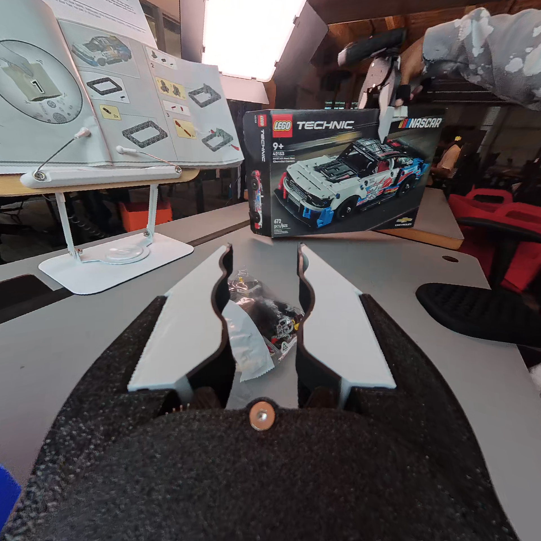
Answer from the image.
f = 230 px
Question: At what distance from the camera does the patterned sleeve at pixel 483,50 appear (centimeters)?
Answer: 37.1 centimeters.

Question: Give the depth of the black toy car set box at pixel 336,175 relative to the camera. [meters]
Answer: Roughly 0.515 meters from the viewpoint.

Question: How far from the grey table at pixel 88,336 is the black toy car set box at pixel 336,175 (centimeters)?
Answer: Looks like 53.3 centimeters.

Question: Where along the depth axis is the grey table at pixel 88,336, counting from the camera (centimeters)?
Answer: It's about 27.7 centimeters away.

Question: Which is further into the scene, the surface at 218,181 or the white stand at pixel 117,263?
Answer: The surface at 218,181 is the farther one.

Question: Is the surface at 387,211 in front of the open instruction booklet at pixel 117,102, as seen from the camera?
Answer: No.

